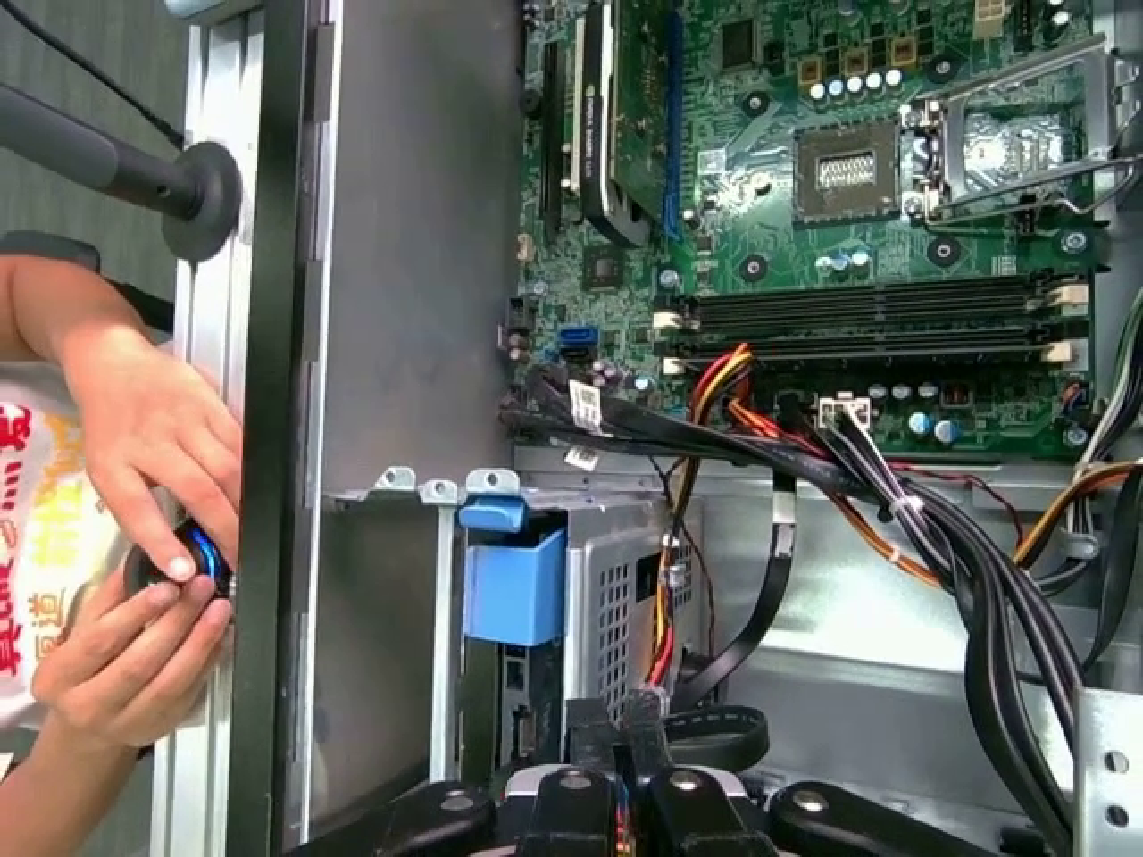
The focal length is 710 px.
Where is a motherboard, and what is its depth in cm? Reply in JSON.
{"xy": [850, 188], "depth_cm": 29.3}
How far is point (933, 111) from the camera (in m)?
0.278
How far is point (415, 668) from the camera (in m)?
0.293
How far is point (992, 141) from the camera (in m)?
0.269
